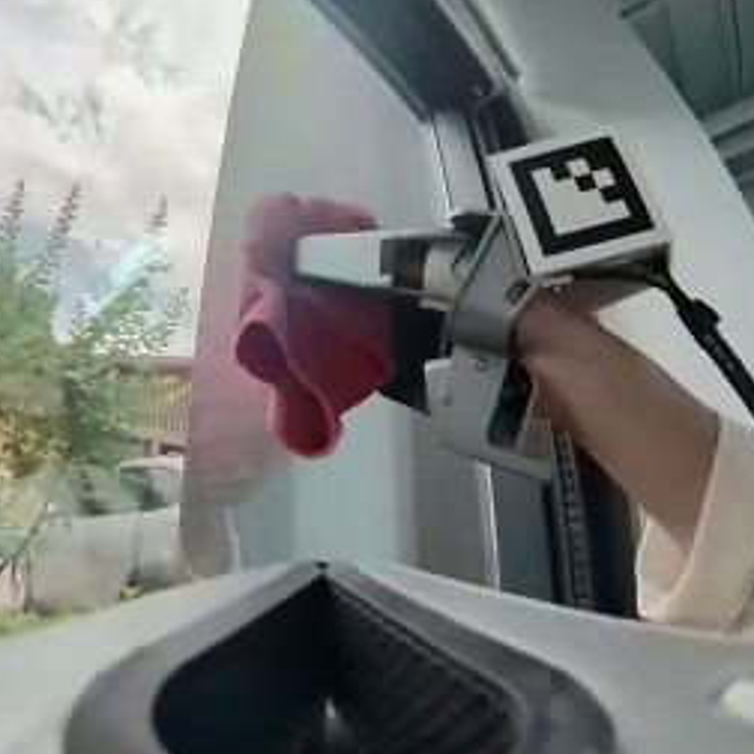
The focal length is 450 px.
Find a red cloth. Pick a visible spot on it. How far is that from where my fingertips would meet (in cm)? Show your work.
Where the fingertips would meet: pixel (345, 545), depth ≈ 11.0 cm
Red cloth: pixel (315, 348), depth ≈ 25.5 cm
Forward = object depth - fingertip depth = 25.5 - 11.0 = 14.5 cm
Right of the fingertips ≈ -0.7 cm
Down from the fingertips ≈ -4.7 cm
Total distance = √(forward² + right² + down²) = √(14.5² + (-0.7)² + (-4.7)²) = 15.3 cm
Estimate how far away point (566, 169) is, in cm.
18.1
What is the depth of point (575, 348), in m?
0.20
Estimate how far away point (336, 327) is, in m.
0.26
